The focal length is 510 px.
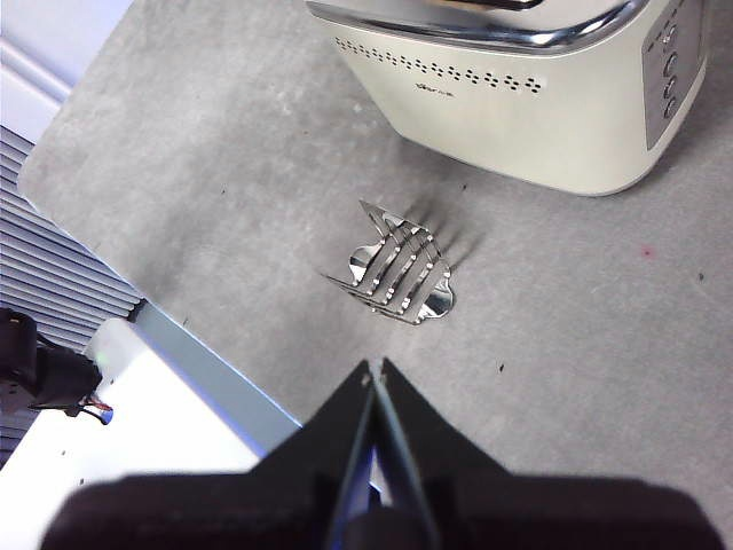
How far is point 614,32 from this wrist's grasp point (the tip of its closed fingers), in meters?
0.230

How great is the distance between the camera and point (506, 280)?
41.5cm

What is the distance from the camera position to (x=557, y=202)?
1.376ft

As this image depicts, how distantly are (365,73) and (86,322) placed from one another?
0.999 meters

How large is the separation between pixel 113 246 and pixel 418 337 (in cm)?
45.3

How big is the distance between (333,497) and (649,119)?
1.115 ft

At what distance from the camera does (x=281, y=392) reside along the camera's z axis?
47.6 cm

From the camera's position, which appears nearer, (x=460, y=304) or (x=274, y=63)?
(x=460, y=304)

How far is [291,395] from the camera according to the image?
46.9 cm

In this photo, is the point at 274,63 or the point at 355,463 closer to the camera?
the point at 355,463

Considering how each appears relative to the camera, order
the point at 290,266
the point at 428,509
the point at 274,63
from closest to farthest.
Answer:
the point at 428,509, the point at 290,266, the point at 274,63

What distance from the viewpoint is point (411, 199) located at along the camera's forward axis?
1.595ft

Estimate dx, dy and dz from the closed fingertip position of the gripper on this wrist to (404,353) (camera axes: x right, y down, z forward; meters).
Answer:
(0.024, 0.038, 0.310)

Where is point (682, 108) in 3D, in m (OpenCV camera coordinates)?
(0.211, -0.114, 0.357)

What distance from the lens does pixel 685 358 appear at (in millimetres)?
340

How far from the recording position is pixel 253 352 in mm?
507

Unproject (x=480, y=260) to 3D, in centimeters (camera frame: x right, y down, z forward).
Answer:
(8.8, -1.1, 43.2)

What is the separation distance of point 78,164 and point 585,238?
74.2cm

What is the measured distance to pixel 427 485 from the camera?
2.85 inches

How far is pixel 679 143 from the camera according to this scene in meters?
0.391

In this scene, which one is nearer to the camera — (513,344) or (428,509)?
(428,509)

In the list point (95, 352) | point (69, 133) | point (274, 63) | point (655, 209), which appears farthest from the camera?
point (69, 133)

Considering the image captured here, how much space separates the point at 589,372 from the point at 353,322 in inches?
7.91

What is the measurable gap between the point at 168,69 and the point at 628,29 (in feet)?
2.278

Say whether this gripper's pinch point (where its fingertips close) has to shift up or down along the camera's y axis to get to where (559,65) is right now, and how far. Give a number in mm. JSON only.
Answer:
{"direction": "up", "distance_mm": 138}

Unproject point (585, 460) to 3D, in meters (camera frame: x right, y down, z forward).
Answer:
(0.140, 0.124, 0.346)

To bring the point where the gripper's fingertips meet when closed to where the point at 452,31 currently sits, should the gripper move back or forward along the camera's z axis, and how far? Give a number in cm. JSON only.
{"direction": "forward", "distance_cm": 17.0}
